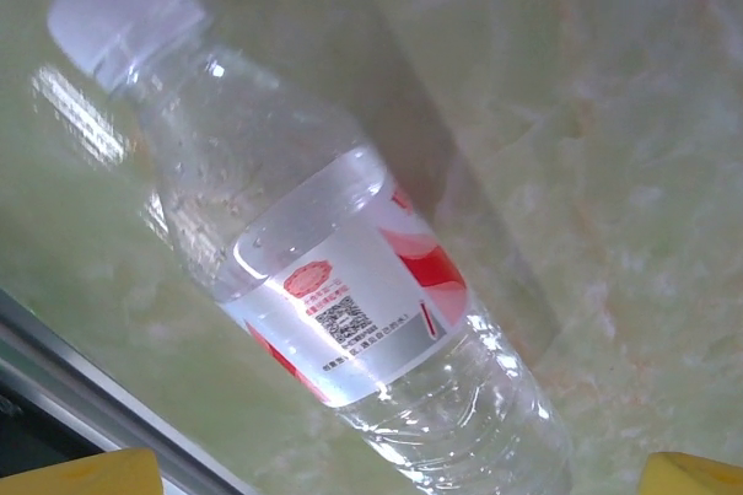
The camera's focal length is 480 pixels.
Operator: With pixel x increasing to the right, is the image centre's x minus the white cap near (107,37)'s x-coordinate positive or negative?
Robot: positive
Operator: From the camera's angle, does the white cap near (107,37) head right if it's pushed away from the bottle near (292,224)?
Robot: no
